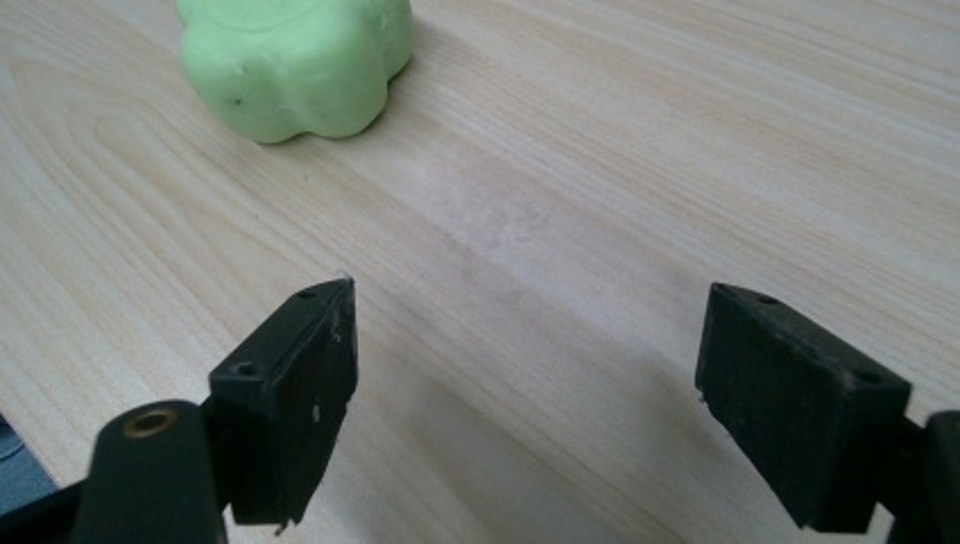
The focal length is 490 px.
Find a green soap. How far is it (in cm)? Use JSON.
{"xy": [290, 62], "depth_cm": 12.3}
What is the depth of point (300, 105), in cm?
13.2
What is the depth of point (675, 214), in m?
0.130
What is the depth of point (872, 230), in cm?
12.3
